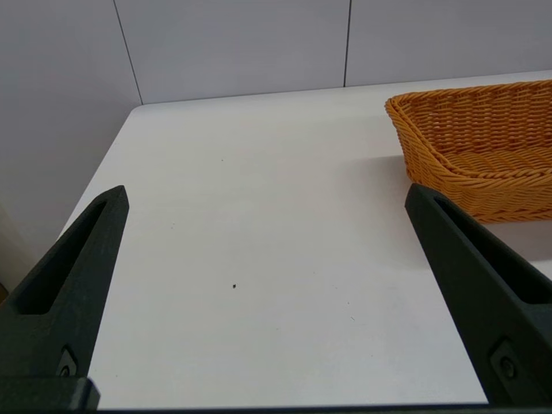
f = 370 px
**Question:** distance from camera to point (440,363)?
A. 0.147 metres B. 0.622 metres C. 0.071 metres D. 0.302 metres
**Answer:** D

**Question:** Give the depth of point (524,252) relative to the camera.
A. 0.391 metres B. 0.824 metres
**Answer:** A

**Question:** depth check: point (27,245) beyond point (526,319)?
A. No B. Yes
**Answer:** B

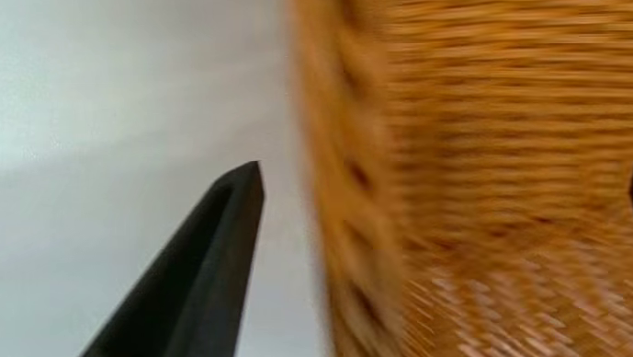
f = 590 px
**Question:** distance from camera to point (548,96)?
A. 0.409 metres B. 0.195 metres
**Answer:** B

**Question:** Give the depth of point (539,203) relative to the camera.
A. 0.123 metres B. 0.211 metres
**Answer:** B

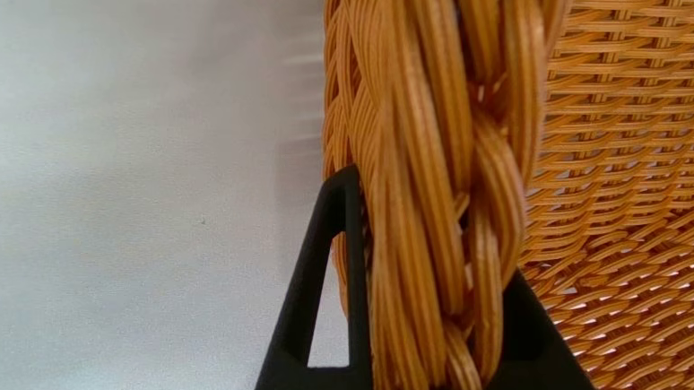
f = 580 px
**Question:** distance from camera to point (484,134)?
A. 0.063 metres B. 0.033 metres
**Answer:** A

**Question:** Give the depth of point (99,326) relative to the camera.
A. 0.161 metres B. 0.110 metres
**Answer:** A

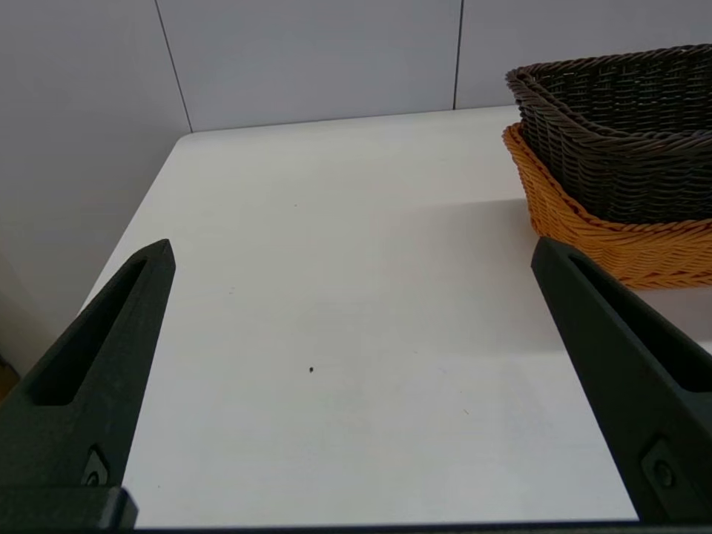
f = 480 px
**Question:** distance from camera to point (458,485)?
A. 0.293 metres B. 0.138 metres
**Answer:** A

**Question:** Give the depth of point (110,409) relative to the camera.
A. 0.052 metres B. 0.078 metres C. 0.118 metres
**Answer:** B

